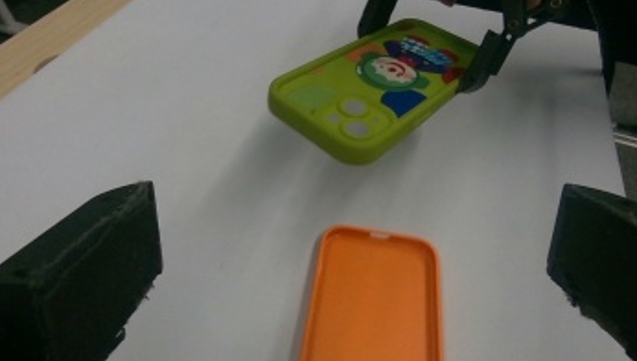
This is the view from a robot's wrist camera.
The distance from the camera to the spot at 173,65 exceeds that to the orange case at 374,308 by 13 cm.
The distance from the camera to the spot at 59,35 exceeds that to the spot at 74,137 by 12 cm.
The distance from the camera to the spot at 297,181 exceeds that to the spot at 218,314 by 6 cm.
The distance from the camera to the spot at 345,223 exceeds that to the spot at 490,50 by 5 cm.
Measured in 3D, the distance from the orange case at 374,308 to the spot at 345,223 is 6 cm.
